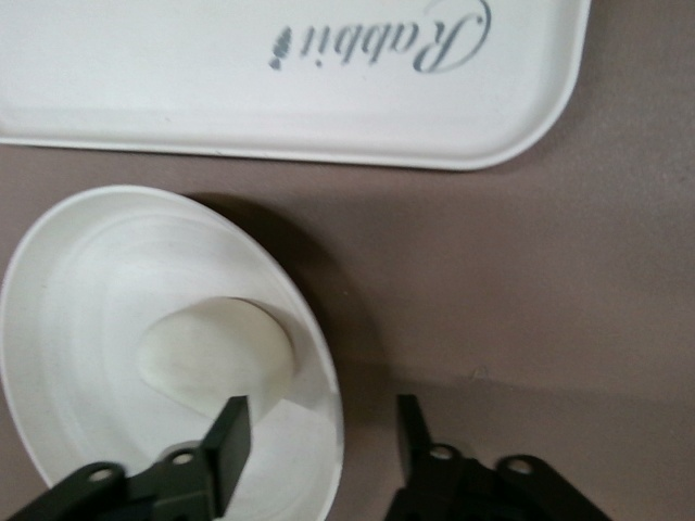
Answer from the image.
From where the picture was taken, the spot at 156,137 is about 199 millimeters away.
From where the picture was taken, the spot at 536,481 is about 99 millimeters away.
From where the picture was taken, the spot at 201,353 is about 168 millimeters away.
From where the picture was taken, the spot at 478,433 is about 178 millimeters away.
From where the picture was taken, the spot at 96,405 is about 237 millimeters away.
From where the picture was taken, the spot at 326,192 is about 181 millimeters away.
